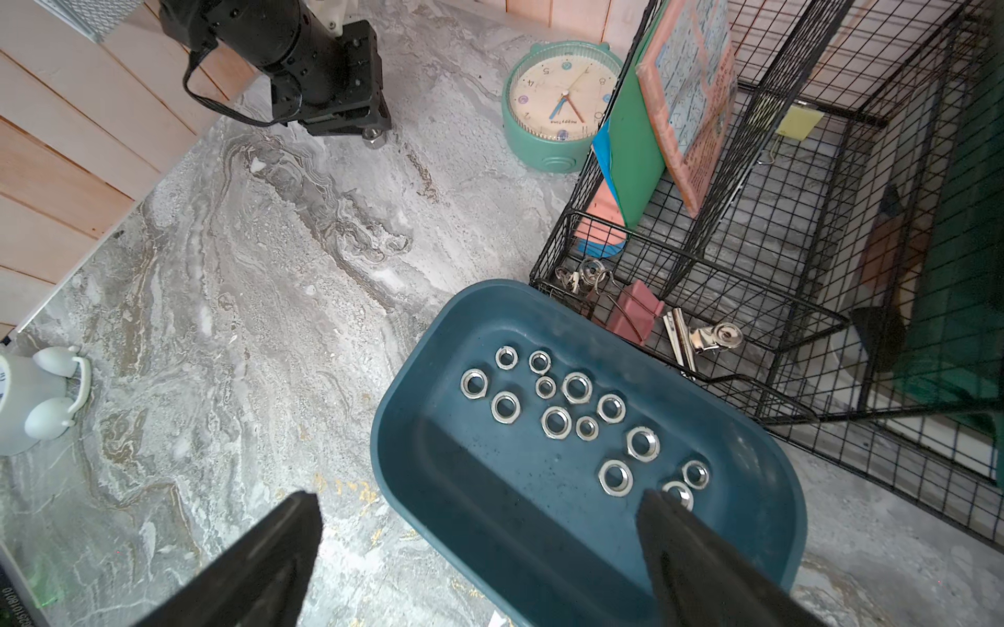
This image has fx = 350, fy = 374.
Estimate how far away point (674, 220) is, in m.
0.325
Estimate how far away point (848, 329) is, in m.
0.220
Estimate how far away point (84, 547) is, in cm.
30.3
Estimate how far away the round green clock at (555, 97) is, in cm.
33.7
